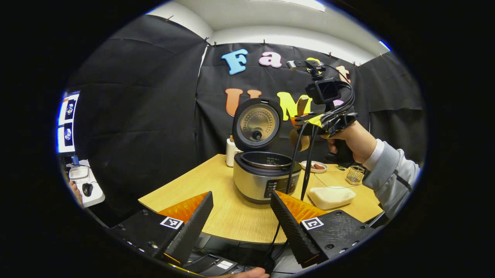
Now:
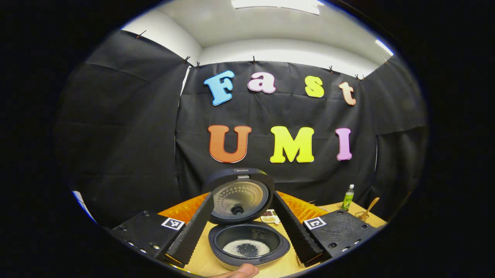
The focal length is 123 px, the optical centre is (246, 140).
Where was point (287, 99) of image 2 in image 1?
[291, 72]
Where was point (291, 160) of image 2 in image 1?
[292, 118]
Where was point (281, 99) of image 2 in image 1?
[286, 73]
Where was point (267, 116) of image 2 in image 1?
[274, 84]
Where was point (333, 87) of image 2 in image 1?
[330, 68]
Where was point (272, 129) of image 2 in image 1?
[278, 94]
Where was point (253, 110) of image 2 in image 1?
[262, 79]
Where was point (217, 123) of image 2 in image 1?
[233, 87]
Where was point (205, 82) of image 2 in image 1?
[223, 56]
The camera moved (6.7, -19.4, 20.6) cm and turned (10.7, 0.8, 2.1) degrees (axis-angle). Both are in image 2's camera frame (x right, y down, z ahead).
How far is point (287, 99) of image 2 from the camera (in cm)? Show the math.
Same point in image 1: (291, 72)
Lens distortion: too large to triangulate
Depth by eye ≈ 90.4 cm
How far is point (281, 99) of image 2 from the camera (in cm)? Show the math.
Same point in image 1: (286, 73)
Lens distortion: too large to triangulate
Depth by eye ≈ 90.8 cm
